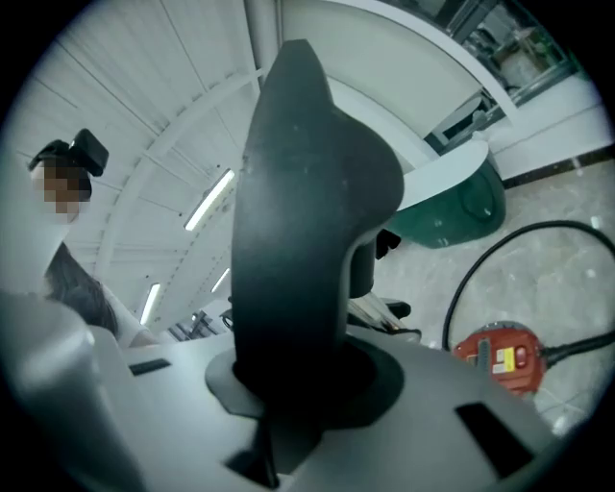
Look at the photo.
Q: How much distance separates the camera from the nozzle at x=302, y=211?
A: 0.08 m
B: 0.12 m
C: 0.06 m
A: C: 0.06 m
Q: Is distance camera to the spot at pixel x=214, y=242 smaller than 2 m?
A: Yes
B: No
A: B: No
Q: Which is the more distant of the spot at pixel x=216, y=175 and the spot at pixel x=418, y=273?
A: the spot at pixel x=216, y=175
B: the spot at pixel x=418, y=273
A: A: the spot at pixel x=216, y=175
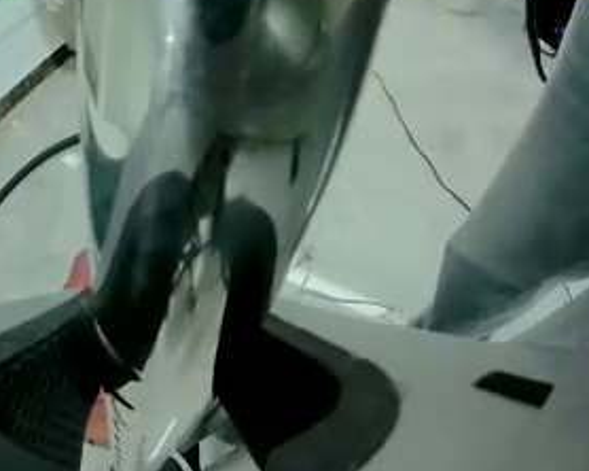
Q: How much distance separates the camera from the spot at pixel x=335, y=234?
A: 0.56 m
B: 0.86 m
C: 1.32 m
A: B: 0.86 m
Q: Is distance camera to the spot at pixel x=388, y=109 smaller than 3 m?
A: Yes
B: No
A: A: Yes
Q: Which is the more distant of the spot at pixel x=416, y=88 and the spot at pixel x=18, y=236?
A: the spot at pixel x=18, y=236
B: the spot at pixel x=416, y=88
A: B: the spot at pixel x=416, y=88
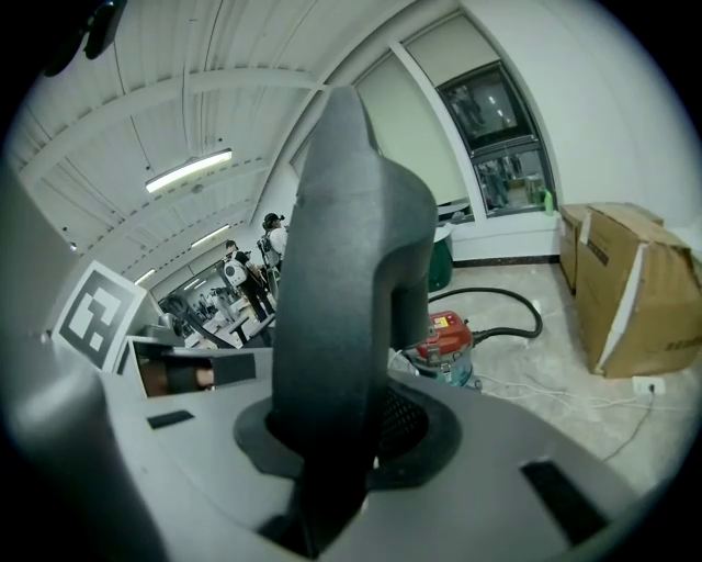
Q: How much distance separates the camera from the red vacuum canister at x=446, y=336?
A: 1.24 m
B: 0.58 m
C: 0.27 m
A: B: 0.58 m
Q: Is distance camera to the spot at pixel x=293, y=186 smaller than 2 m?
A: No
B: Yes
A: A: No
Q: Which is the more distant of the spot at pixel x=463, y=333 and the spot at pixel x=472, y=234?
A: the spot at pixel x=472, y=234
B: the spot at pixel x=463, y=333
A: A: the spot at pixel x=472, y=234
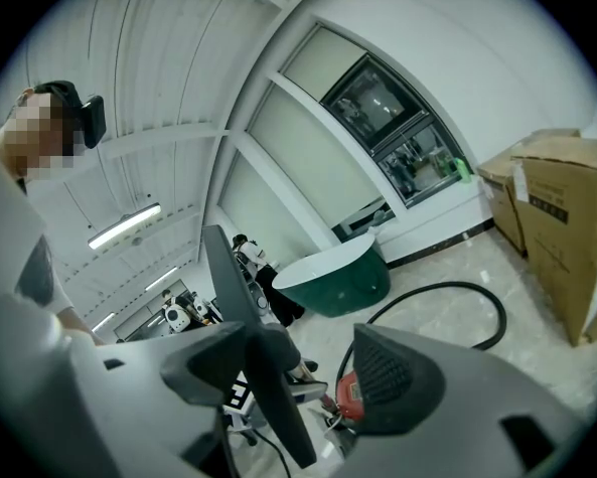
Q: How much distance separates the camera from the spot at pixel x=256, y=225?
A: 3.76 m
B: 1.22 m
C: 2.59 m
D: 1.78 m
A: C: 2.59 m
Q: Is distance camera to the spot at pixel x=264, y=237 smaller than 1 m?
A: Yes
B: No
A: B: No
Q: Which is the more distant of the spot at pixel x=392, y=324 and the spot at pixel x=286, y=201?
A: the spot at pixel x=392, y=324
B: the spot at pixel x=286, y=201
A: B: the spot at pixel x=286, y=201
